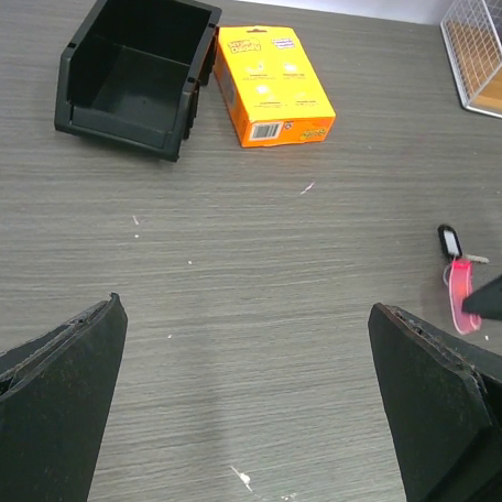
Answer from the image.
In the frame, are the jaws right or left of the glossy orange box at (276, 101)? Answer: left
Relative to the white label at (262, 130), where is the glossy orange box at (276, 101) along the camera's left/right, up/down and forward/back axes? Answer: right by 1.5 cm, up by 3.2 cm and forward by 0.2 cm
